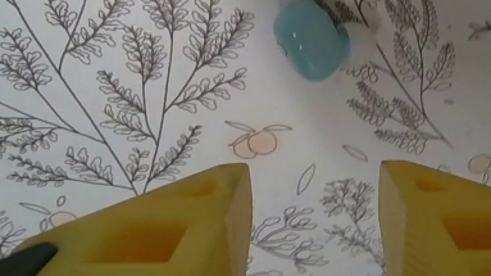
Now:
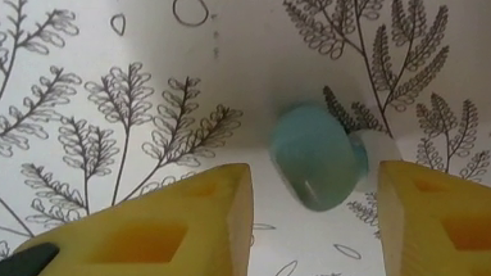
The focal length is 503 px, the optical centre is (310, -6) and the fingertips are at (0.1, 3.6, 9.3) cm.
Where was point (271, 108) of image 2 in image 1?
[274, 7]
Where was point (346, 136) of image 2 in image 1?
[334, 28]
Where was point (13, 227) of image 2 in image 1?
[91, 134]
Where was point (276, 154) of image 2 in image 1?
[283, 46]
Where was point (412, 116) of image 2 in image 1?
[383, 11]
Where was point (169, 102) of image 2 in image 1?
[200, 8]
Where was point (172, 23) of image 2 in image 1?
out of view
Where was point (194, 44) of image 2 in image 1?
out of view
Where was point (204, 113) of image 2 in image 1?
[226, 17]
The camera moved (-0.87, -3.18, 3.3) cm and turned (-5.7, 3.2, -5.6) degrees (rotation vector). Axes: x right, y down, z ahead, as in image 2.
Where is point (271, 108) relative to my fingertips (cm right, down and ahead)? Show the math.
In image 1: (274, 7)
Lens distortion: small
Corrected for the turn = (274, 7) rotated by (5.7, -3.2, 5.6) degrees = (247, -48)
Disparity in y = -48 - 108 = -156 px
Pixels from centre = -48 - (-6) = -42 px
Depth = (focal length * move down - pixels from centre * move ahead) / disparity = (503 * (-3.18) - (-42) * 3.3) / (-156) = (-1599.54 - (-138.6)) / (-156) = -1460.94 / (-156) = 9.4 cm
Right of the camera = (x - centre x) * depth / focal length = (271 - 310) * 9.4 / 503 = -0.7 cm
Down from the camera = (y - centre y) * depth / focal length = (108 - (-6)) * 9.4 / 503 = 2.1 cm
Offset = (right, down, depth) - fingertips = (-0.7, 2.1, 9.4) - (0.1, 3.6, 9.3) = (-0.8, -1.5, 0.1) cm
Between the fingers? maybe
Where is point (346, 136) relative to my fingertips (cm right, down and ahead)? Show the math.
In image 1: (334, 28)
Lens distortion: small
Corrected for the turn = (334, 28) rotated by (5.7, -3.2, 5.6) degrees = (305, -21)
Disparity in y = -21 - 136 = -157 px
Pixels from centre = -21 - (-6) = -15 px
Depth = (focal length * move down - pixels from centre * move ahead) / disparity = (503 * (-3.18) - (-15) * 3.3) / (-157) = (-1599.54 - (-49.5)) / (-157) = -1550.04 / (-157) = 9.9 cm
Right of the camera = (x - centre x) * depth / focal length = (346 - 310) * 9.9 / 503 = 0.7 cm
Down from the camera = (y - centre y) * depth / focal length = (136 - (-6)) * 9.9 / 503 = 2.8 cm
Offset = (right, down, depth) - fingertips = (0.7, 2.8, 9.9) - (0.1, 3.6, 9.3) = (0.6, -0.8, 0.6) cm
Between the fingers? maybe
